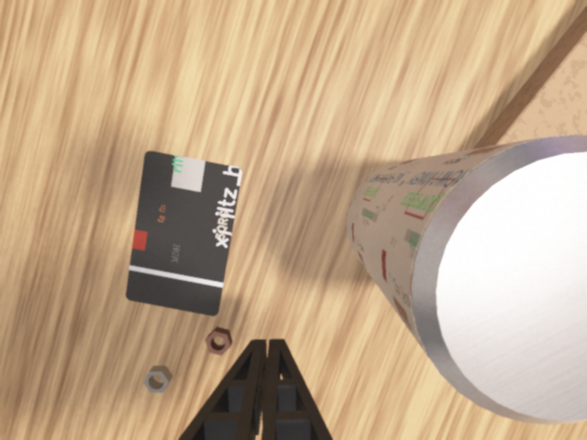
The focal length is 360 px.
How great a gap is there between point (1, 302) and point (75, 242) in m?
0.058

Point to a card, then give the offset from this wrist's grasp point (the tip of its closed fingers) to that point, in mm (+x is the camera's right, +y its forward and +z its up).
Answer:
[182,233], offset (-52, 57, 44)

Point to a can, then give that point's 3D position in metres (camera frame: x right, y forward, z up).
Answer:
[488,269], at (0.041, 0.074, -0.010)

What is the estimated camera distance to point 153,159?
0.194 m

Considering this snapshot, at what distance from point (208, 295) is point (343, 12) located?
0.169 metres

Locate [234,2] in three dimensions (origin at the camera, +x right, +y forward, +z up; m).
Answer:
(-0.031, 0.184, 0.113)

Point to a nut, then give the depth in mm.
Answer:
(215, 346), 203 mm

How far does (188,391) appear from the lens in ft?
0.690

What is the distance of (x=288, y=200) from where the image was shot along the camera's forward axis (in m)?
0.196

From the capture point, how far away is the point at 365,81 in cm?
18.8

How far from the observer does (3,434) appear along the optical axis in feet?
0.709

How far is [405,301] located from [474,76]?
15.4cm

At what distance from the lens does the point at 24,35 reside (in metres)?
0.188

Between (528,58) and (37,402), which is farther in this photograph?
(37,402)

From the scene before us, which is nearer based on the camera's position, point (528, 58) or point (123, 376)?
point (528, 58)

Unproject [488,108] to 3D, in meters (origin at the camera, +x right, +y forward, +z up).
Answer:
(0.103, 0.188, 0.059)

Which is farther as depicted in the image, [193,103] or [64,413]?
[64,413]

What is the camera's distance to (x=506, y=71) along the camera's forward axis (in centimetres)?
18.6

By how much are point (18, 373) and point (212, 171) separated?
0.168m

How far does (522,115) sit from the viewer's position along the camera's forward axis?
16.5 centimetres
